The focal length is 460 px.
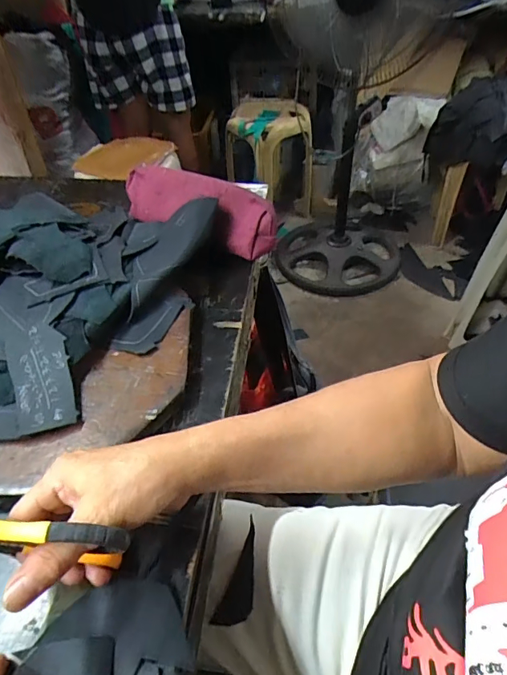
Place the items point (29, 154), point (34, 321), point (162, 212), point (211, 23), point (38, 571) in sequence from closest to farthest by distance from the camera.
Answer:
point (38, 571) → point (34, 321) → point (162, 212) → point (29, 154) → point (211, 23)

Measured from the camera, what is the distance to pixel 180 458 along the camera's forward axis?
28.6 cm

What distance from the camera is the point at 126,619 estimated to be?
295mm

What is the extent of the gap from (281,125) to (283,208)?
64.9 centimetres

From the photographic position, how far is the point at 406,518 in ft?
1.384

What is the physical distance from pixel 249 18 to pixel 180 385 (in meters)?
1.967

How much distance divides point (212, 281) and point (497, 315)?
127.3 centimetres

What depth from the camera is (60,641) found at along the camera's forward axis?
27.9 centimetres

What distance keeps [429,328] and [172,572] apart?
4.314 feet

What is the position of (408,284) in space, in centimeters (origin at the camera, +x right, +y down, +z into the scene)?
(55.2, -18.7, 163.0)

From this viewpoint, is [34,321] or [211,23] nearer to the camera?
[34,321]

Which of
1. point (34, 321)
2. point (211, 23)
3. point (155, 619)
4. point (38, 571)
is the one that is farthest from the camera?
point (211, 23)

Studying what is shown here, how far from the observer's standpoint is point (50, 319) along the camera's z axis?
44.3cm

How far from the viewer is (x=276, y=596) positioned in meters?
0.388

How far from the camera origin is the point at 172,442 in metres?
0.293

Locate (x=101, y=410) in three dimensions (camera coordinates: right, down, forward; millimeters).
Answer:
(-133, 64, 401)

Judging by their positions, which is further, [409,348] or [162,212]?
[409,348]

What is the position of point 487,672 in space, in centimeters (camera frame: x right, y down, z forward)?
(9.4, 13.4, 18.4)

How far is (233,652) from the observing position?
0.388 meters

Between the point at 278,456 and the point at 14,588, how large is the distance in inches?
6.61

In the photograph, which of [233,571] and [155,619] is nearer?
[155,619]

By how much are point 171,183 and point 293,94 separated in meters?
1.998

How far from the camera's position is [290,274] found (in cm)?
171.7
